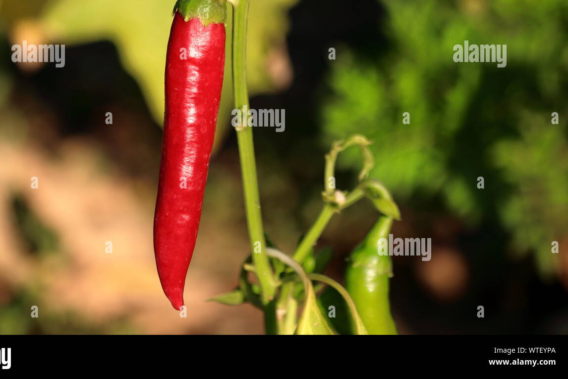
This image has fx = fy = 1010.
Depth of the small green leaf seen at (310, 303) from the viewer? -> 29.4 cm
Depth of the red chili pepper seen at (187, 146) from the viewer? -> 27.6 cm
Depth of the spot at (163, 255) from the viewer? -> 28.4 cm
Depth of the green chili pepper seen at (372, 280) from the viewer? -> 31.6 cm
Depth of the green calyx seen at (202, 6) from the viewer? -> 26.6 cm
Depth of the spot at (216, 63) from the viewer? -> 27.4 cm
